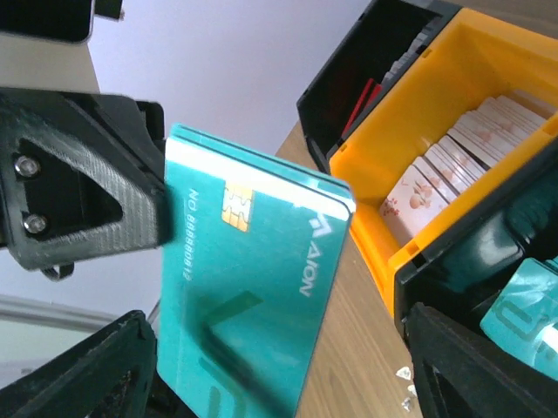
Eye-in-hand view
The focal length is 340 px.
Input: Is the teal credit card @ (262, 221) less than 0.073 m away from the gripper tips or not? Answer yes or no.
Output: Yes
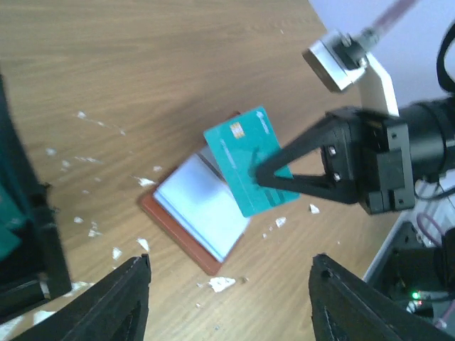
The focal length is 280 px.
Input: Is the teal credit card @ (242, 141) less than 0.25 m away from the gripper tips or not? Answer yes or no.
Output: Yes
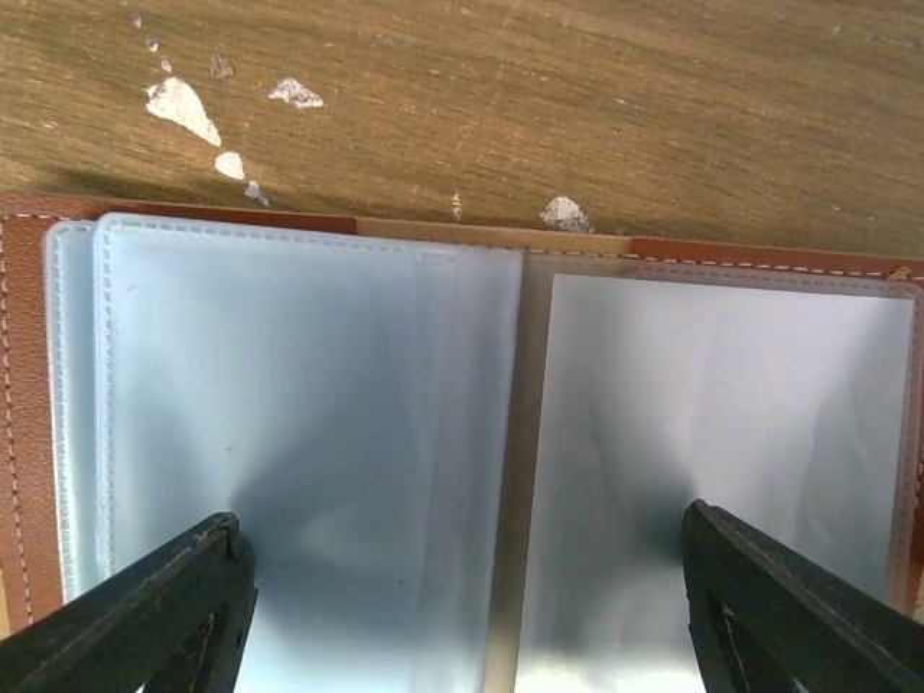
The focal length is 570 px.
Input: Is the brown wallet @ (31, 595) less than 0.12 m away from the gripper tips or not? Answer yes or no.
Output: Yes
